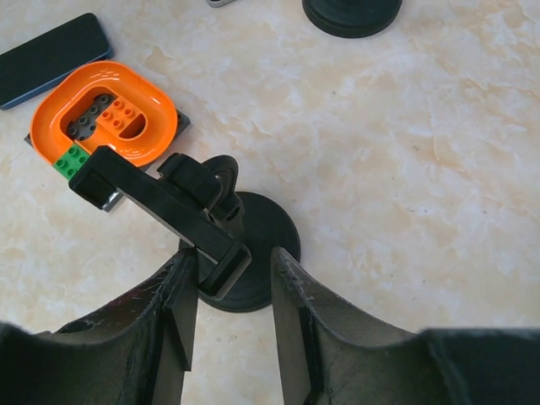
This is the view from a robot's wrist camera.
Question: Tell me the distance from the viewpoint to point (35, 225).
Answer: 35 centimeters.

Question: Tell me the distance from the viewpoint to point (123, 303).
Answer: 9 centimeters.

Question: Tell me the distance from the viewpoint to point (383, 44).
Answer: 42 centimeters.

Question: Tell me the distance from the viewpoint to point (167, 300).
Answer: 9 centimeters.

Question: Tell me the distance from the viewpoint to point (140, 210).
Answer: 36 centimeters.

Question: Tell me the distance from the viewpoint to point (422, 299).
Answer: 33 centimeters.

